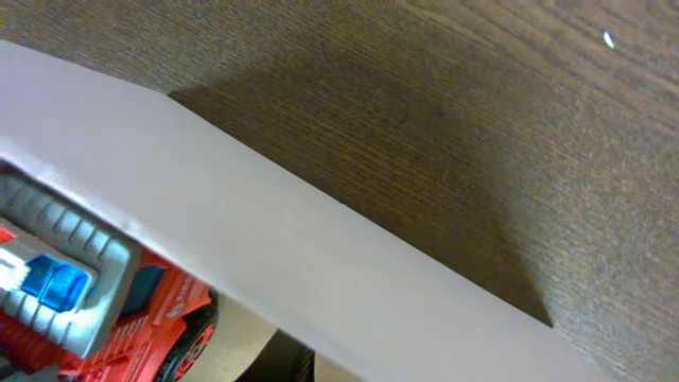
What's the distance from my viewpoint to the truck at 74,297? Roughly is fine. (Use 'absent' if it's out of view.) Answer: Approx. 78 mm.
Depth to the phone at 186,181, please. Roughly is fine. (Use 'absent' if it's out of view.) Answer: absent
